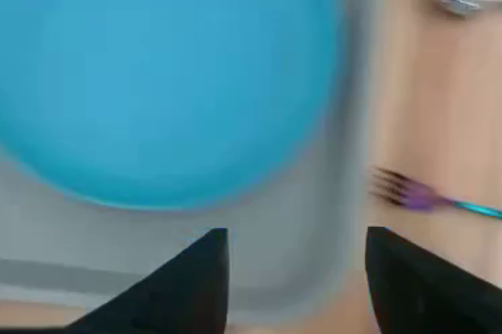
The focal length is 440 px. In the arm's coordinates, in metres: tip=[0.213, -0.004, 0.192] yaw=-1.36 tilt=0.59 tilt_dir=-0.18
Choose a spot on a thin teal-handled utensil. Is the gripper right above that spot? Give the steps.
Thin teal-handled utensil: at (402, 192)
Spot straight below the gripper: (204, 252)
Error right in the image ≈ 0.157 m
Error up in the image ≈ 0.048 m
Image right, in the arm's axes = (cos(yaw), sin(yaw)) = (cos(-1.36), sin(-1.36)) = (0.209, -0.978)
Image up, in the arm's axes = (-sin(yaw), cos(yaw)) = (0.978, 0.209)
Move = error right × image right + error up × image up = 0.157 × (0.209, -0.978) + 0.048 × (0.978, 0.209) = (0.080, -0.144) m
Goal = tip + move = (0.213, -0.004) + (0.080, -0.144) = (0.293, -0.148) m
Length of the move = √(0.080² + (-0.144)²) = 0.165 m
Lined up (within 0.02 m)? 0.165 ≥ 0.02, so no
